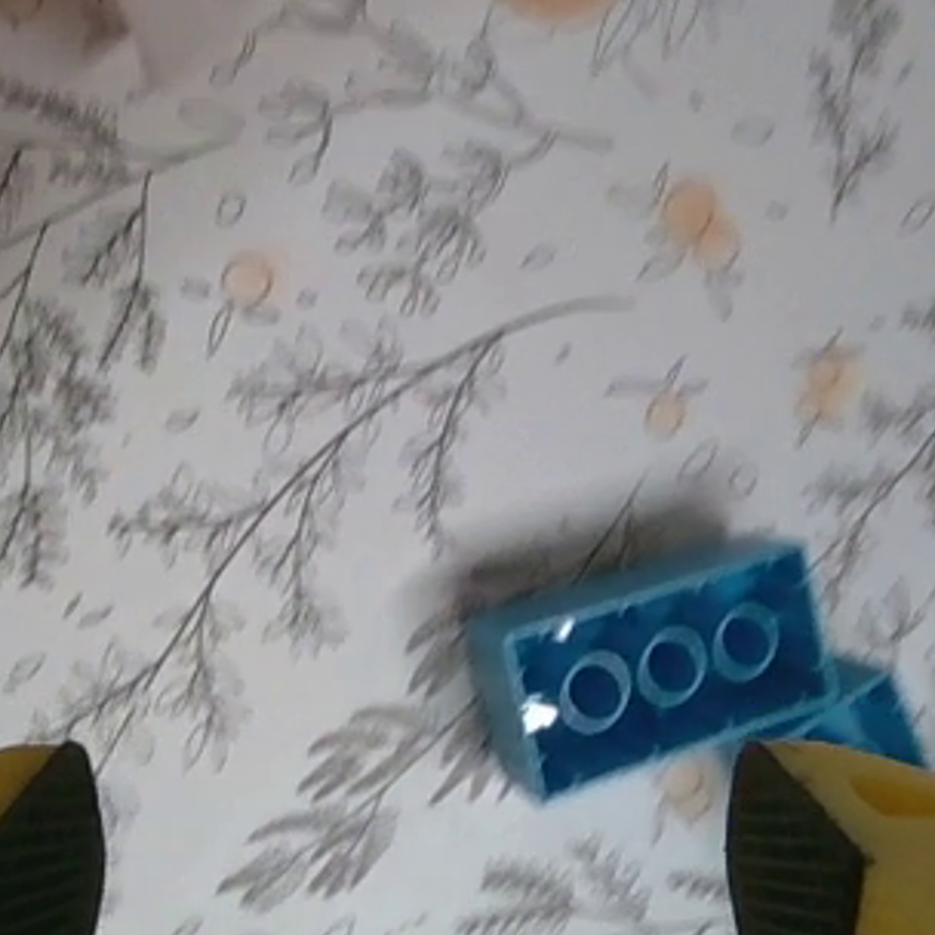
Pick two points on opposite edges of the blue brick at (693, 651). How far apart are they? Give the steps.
Physical size ≈ 6.6 cm
Edges: (483, 712), (817, 616)
Size in the image = sqrt((817 - 483)^2 + (712 - 616)^2) = 348 px
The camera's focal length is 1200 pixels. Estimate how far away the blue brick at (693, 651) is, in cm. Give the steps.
Depth = focal length * physical size / size in the image = 1200 * 6.6 / 348 = 22.8 cm
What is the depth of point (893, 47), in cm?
26.6
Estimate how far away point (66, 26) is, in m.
0.214
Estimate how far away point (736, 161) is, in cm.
25.3
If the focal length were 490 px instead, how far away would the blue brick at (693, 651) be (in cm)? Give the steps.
Depth = focal length * physical size / size in the image = 490 * 6.6 / 348 = 9.3 cm
